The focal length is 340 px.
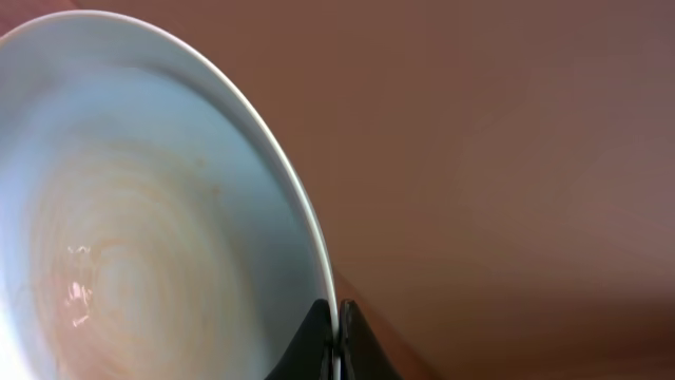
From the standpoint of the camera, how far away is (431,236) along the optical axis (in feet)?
1.79

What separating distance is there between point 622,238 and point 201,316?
23.16 inches

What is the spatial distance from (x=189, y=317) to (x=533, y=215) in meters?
0.50

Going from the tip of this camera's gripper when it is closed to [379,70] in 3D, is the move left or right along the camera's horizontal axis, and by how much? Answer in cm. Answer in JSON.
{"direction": "right", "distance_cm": 5.4}

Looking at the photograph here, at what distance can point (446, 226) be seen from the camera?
0.53m

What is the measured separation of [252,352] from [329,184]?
42.1 centimetres

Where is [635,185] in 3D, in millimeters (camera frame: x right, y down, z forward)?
(386, -4, 434)

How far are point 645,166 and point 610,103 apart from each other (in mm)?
105

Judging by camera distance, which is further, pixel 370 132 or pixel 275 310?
pixel 370 132

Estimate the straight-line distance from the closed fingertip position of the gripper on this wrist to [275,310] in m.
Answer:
0.02

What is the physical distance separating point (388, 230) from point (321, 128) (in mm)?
204

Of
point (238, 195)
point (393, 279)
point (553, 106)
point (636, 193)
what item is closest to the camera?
point (238, 195)

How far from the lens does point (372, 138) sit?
46.4 centimetres

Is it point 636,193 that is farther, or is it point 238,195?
point 636,193

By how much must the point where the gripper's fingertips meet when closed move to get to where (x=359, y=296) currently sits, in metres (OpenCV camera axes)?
(0.049, 0.175, 0.574)

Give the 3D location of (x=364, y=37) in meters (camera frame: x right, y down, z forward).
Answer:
(0.034, -0.173, 0.390)

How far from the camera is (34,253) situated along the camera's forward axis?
12.8 cm

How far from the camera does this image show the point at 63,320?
12.9 centimetres

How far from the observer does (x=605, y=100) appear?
1.252 feet

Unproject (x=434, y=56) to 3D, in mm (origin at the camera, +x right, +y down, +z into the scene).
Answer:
(113, -150, 388)

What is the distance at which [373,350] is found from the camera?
0.06 metres

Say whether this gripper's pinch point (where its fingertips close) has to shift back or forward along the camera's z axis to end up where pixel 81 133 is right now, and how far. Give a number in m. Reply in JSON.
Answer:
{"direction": "forward", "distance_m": 0.019}

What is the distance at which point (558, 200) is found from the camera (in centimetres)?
46.6

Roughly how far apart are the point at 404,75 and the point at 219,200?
355mm

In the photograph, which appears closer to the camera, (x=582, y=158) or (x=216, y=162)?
(x=216, y=162)

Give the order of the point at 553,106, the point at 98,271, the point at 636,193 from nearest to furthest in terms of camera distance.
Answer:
1. the point at 98,271
2. the point at 553,106
3. the point at 636,193

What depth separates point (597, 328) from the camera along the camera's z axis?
60.2 cm
